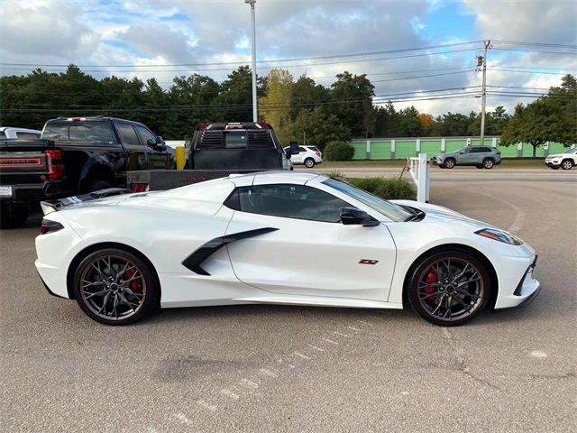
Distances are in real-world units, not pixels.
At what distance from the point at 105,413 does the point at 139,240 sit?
1.58 metres

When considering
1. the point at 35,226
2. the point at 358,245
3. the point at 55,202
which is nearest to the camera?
the point at 358,245

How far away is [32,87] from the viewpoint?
2842 inches

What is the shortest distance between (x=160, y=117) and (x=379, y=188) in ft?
241

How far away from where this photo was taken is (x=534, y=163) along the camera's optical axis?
42156 millimetres

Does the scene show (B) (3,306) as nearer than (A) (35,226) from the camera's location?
Yes

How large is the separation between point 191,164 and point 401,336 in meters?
6.53

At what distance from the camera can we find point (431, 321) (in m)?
3.91

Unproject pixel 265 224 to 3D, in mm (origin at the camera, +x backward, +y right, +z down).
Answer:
(-3977, -205, 68)

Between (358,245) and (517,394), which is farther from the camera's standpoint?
(358,245)

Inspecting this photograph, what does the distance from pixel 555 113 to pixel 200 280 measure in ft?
156

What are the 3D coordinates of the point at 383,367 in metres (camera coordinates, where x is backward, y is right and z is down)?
(-3.25, 0.69, 1.10)

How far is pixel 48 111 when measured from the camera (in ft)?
244

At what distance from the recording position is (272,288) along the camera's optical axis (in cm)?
395

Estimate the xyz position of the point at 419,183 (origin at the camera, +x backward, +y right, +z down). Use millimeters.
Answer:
(-10664, 3130, -785)

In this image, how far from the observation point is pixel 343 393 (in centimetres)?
291

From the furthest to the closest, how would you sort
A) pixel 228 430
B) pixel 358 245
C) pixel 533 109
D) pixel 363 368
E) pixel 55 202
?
pixel 533 109, pixel 55 202, pixel 358 245, pixel 363 368, pixel 228 430

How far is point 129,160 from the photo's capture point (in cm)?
917

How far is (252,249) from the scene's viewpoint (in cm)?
395

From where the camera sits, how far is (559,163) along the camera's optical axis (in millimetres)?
32938

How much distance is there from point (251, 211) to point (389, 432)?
7.22ft

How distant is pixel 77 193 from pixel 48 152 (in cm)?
102

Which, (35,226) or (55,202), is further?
(35,226)
